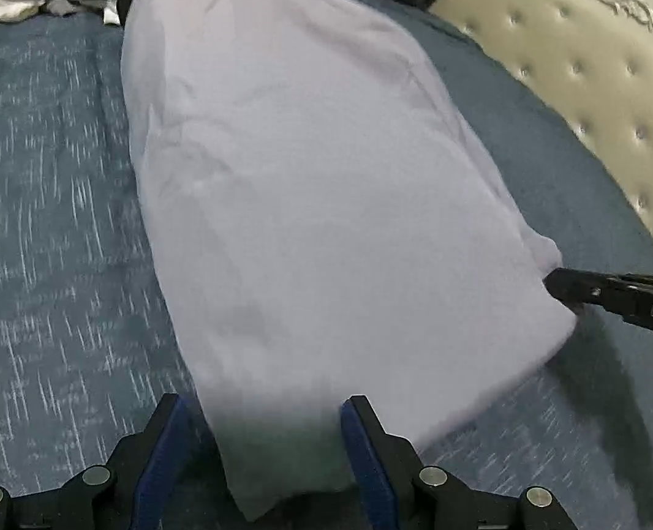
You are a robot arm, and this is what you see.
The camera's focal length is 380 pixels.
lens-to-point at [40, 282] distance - 13 cm
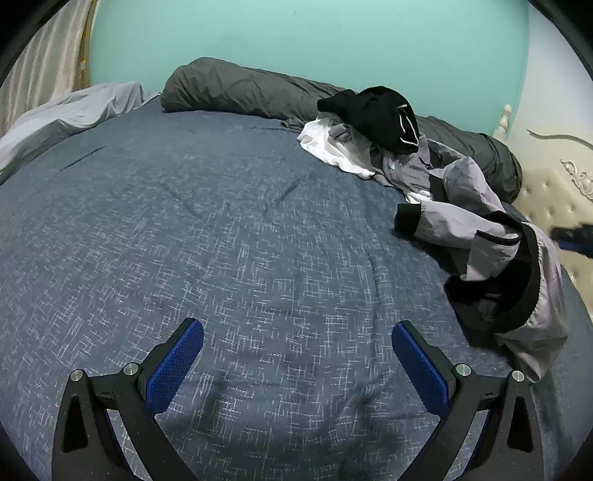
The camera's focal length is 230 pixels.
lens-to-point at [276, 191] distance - 36 cm
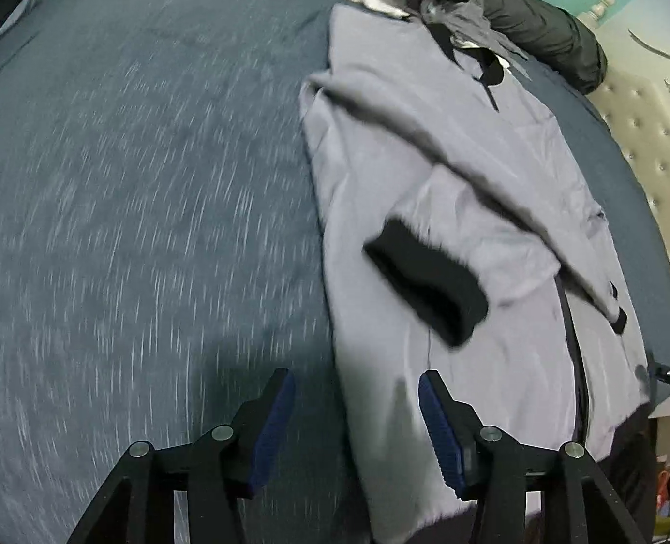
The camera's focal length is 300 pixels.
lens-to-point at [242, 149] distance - 20 cm
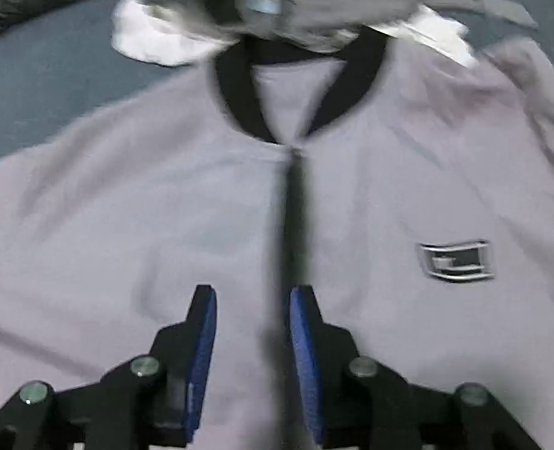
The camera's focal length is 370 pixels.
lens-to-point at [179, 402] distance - 7 cm
